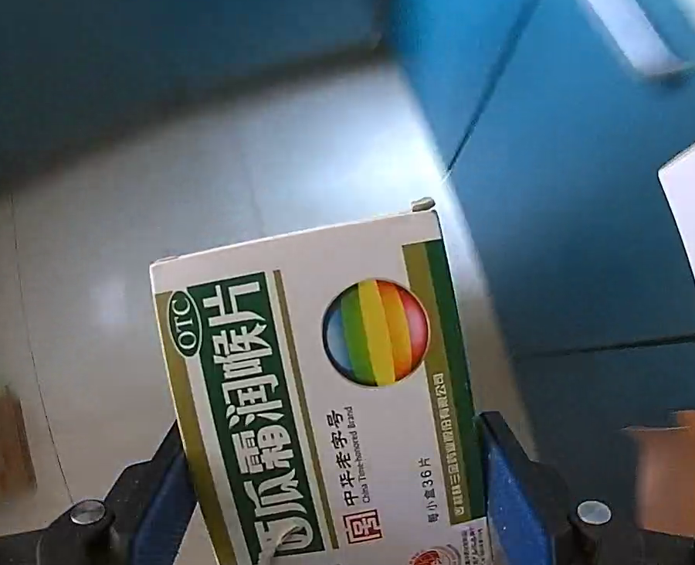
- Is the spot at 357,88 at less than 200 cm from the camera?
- Yes
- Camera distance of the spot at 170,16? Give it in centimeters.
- Around 62.9 cm.
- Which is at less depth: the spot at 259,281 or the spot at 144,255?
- Closer: the spot at 259,281
